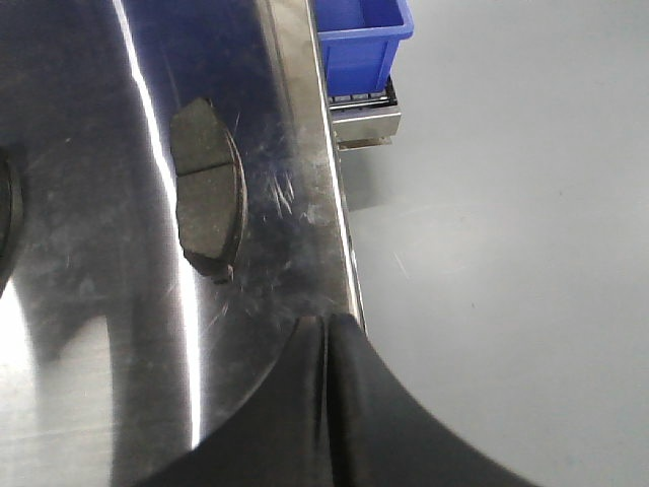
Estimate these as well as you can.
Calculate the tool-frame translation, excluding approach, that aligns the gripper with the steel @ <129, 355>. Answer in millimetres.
98 millimetres left / 80 millimetres down

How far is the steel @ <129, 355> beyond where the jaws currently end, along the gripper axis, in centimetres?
11.5 centimetres

